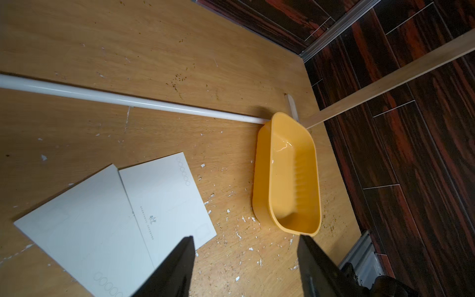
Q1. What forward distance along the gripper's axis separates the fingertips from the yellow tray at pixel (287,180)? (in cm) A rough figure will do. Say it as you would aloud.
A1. twenty-nine centimetres

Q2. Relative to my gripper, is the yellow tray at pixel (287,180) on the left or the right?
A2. right

